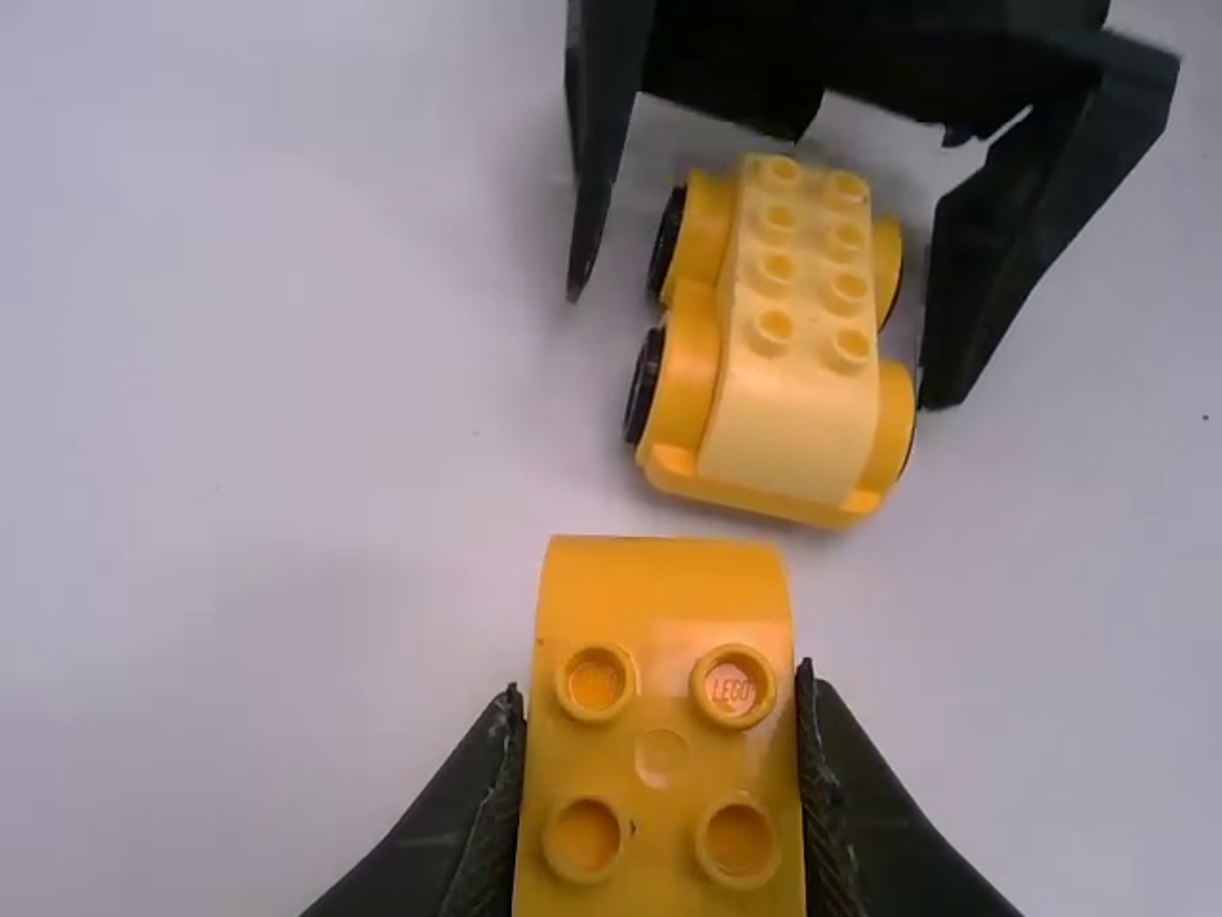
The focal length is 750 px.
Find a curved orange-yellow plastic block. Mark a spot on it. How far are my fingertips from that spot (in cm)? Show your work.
Where the fingertips would meet: pixel (631, 736), depth ~ 9.5 cm
Curved orange-yellow plastic block: pixel (659, 797), depth ~ 8.4 cm
Ahead = object depth - fingertip depth = 8.4 - 9.5 = -1.1 cm
Right of the fingertips ~ 0.3 cm
Down from the fingertips ~ 0.3 cm
Straight-line distance = sqrt(ahead**2 + right**2 + down**2) = sqrt((-1.1)**2 + 0.3**2 + 0.3**2) = 1.2 cm
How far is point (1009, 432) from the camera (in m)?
0.205
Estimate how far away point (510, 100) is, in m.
0.231
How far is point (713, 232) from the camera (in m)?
0.176
